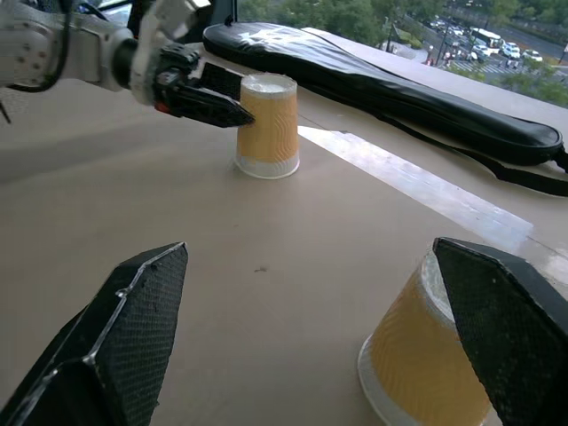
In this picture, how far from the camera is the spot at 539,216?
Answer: About 33.1 cm.
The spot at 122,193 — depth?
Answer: The depth is 33.2 cm.
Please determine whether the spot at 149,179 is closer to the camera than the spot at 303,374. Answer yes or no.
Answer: no
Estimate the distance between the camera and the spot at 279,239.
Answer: Roughly 29.6 cm from the viewpoint.
